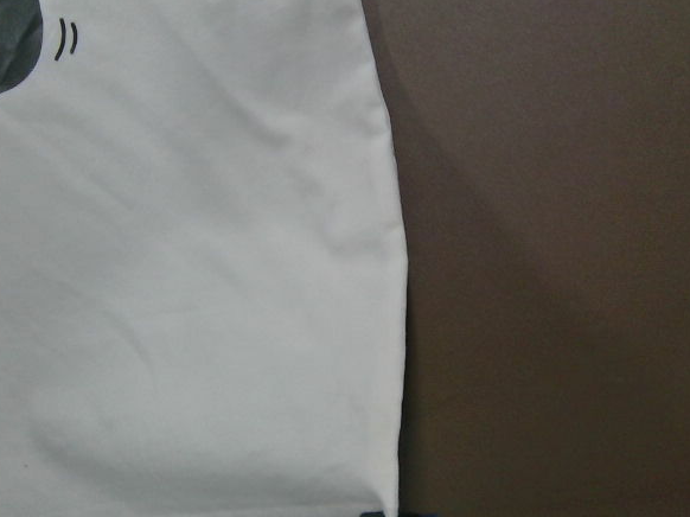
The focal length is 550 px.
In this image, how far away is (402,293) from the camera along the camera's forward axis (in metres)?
0.24

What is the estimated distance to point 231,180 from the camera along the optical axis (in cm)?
26.1

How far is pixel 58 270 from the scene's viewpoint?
288 mm

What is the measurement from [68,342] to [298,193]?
0.15 meters

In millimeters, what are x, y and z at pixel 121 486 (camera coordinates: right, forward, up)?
(-113, 278, -115)

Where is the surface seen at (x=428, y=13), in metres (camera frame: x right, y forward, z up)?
(0.036, 0.237, 0.106)

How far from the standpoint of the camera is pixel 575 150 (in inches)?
8.85

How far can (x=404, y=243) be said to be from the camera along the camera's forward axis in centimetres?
24.1

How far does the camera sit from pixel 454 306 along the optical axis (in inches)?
9.47

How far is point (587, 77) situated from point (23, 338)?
0.30 m

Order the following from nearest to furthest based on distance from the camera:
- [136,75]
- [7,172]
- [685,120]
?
[685,120] < [136,75] < [7,172]

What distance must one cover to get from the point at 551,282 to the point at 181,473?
0.635 ft

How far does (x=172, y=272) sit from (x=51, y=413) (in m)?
0.10

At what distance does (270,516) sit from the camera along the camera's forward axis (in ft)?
0.84

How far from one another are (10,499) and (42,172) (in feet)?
0.58

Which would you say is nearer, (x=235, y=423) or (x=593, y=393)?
(x=593, y=393)

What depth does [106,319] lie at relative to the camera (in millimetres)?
282

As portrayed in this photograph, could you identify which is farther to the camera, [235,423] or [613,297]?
[235,423]

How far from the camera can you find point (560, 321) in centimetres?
23.0

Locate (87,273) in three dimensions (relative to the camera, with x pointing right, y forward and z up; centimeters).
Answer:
(-13.4, 28.4, -0.8)

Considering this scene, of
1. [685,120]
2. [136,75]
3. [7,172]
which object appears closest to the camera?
[685,120]

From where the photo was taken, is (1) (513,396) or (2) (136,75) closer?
(1) (513,396)

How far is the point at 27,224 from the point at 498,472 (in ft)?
0.87
